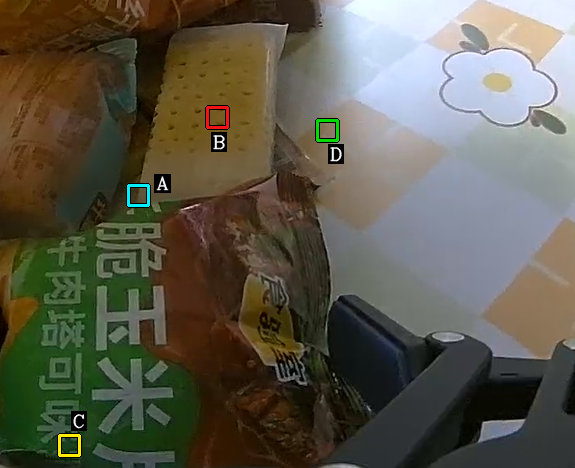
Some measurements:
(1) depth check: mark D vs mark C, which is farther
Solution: mark D
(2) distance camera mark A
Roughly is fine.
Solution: 21cm
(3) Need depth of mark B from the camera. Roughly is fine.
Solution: 23cm
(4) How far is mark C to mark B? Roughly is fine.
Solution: 15cm
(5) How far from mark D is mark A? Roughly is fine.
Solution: 9cm
